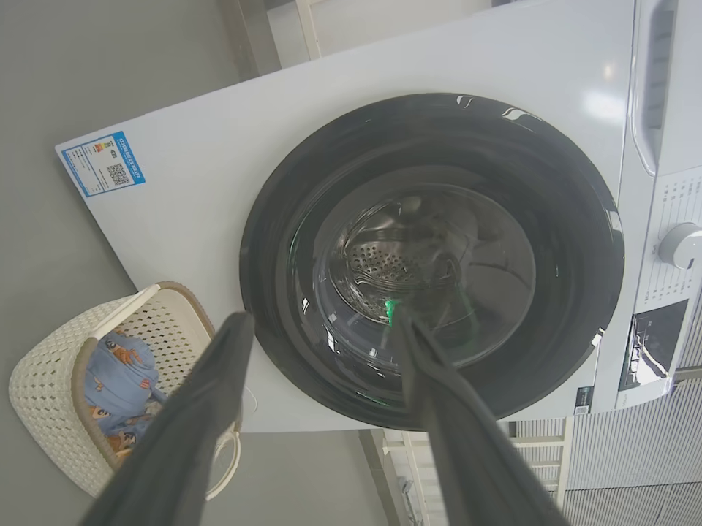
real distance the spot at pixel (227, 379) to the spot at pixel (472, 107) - 373 millimetres
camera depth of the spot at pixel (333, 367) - 546 millimetres
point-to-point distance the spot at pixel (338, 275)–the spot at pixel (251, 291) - 136 millimetres
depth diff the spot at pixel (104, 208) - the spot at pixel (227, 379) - 414 millimetres
